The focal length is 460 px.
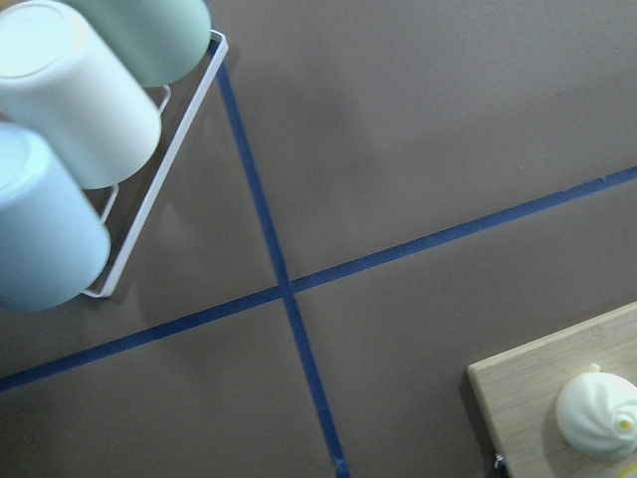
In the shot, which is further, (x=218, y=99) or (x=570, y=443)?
(x=218, y=99)

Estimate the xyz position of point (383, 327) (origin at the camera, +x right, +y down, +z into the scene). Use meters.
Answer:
(0.050, 0.066, 0.356)

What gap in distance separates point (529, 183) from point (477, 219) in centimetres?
5.2

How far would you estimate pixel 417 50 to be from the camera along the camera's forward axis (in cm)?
38.7

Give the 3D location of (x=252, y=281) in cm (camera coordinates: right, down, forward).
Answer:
(-5.2, 3.1, 36.0)

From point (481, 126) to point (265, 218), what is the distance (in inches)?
7.54

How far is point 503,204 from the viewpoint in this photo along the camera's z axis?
371 mm

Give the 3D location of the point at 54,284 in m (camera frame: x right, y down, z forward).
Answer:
(-0.140, 0.023, 0.245)

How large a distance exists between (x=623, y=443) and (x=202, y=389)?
29.5 cm

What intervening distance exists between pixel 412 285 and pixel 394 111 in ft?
0.469

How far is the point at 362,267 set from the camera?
363mm

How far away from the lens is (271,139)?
0.376m

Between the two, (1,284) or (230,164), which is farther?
(230,164)

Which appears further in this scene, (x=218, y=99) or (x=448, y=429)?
(x=218, y=99)

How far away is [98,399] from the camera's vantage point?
34.6 cm

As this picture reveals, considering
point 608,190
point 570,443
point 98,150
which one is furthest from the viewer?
point 608,190

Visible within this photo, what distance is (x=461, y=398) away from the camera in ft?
1.148

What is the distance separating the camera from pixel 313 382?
0.350 meters

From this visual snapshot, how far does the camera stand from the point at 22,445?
0.341 meters

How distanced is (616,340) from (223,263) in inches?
11.82

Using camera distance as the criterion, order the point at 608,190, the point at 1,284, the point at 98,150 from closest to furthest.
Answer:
the point at 1,284
the point at 98,150
the point at 608,190

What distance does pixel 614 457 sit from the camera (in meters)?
0.320

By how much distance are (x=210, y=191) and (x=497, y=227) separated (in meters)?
0.230
